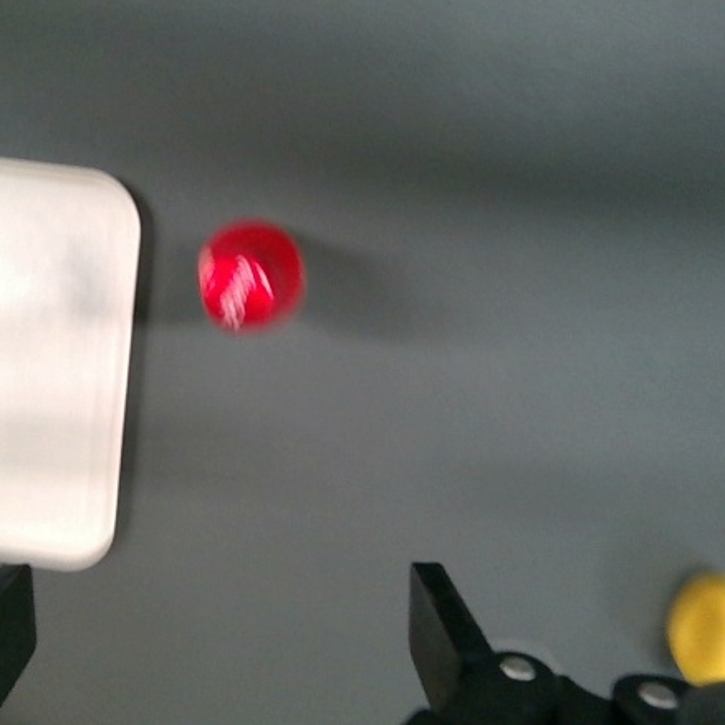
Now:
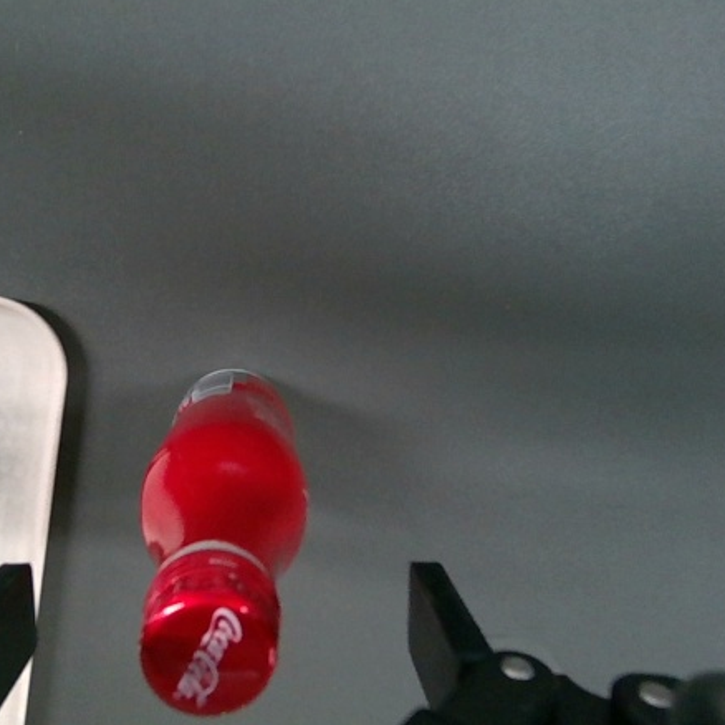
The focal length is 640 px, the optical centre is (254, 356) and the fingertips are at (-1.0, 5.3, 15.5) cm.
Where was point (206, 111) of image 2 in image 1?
[234, 30]
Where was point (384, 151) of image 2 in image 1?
[368, 53]
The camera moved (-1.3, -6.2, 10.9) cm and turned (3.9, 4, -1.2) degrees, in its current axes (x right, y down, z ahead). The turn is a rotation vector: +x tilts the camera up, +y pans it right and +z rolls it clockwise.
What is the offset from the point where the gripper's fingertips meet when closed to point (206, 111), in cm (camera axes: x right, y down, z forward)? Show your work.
Same point in image 1: (234, 30)
Lens distortion: small, but the shift is too small to rely on once the turn is undone
Depth ≈ 28.0 cm
Right of the camera = (x - centre x) · depth / focal length = (206 - 254) · 28.0 / 640 = -2.1 cm
Down from the camera = (y - centre y) · depth / focal length = (111 - 356) · 28.0 / 640 = -10.7 cm
Offset = (right, down, depth) - fingertips = (-2.1, -10.7, 28.0) - (-1.0, 5.3, 15.5) = (-1.1, -16.0, 12.5) cm
Is that point where the fingertips would close? no
